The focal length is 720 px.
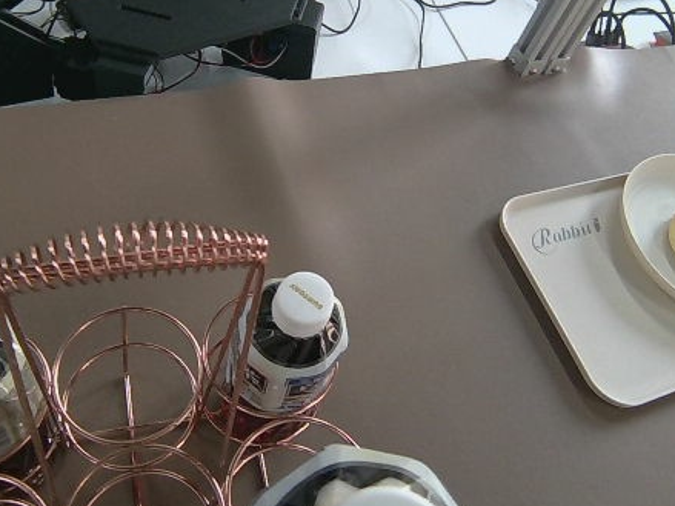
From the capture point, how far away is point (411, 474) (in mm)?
169

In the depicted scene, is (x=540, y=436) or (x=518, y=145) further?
(x=518, y=145)

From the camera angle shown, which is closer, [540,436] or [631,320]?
[540,436]

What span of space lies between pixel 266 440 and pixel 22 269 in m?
0.274

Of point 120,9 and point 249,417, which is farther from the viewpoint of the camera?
point 120,9

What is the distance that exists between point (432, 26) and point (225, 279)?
576 millimetres

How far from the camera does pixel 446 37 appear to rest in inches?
39.16

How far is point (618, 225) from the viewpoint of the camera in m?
0.728

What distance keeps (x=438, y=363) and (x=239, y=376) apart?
0.809ft

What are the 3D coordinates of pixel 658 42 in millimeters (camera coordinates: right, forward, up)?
(467, 1030, 306)

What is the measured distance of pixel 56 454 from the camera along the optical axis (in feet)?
1.638

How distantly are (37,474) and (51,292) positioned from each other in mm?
158

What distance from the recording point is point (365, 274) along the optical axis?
2.077 feet

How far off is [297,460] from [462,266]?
237 mm

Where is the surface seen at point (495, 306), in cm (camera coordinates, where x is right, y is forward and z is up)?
(14.1, 64.4, -4.8)

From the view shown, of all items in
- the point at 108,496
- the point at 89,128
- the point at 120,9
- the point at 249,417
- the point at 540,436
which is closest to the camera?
the point at 249,417

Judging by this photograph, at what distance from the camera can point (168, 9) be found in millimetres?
723

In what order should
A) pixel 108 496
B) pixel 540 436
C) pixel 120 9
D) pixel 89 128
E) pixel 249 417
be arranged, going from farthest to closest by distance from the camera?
pixel 120 9
pixel 89 128
pixel 540 436
pixel 108 496
pixel 249 417

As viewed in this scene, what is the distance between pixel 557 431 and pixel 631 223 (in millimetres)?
234

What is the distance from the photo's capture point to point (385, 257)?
2.122ft

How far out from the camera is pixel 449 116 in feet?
2.495

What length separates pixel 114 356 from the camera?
1.787ft

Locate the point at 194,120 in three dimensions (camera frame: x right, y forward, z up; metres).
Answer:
(-0.138, 0.681, 0.127)
